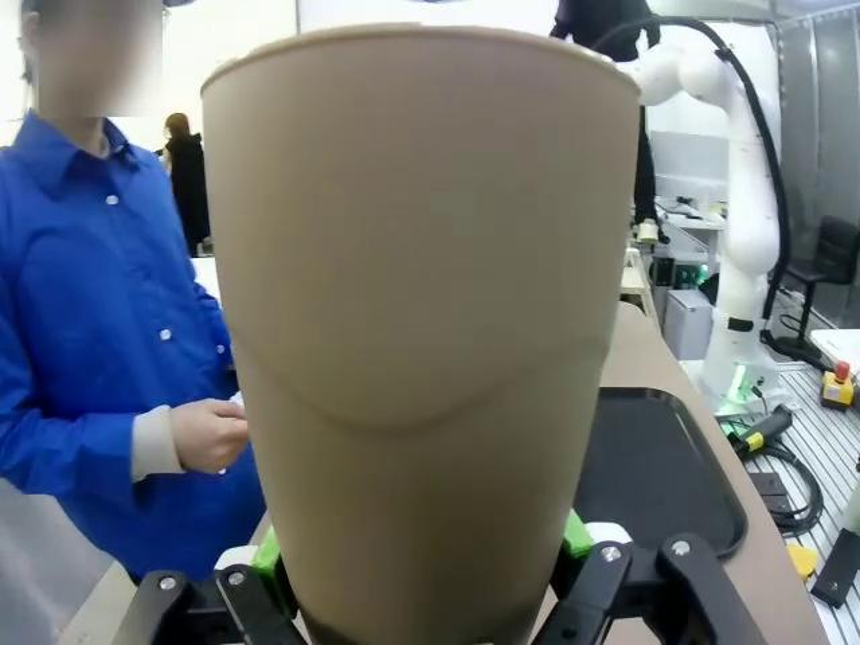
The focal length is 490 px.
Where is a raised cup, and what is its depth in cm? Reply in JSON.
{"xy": [418, 309], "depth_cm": 6.0}
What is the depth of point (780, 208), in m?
0.688
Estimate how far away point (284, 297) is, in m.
0.063
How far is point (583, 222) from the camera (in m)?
0.063
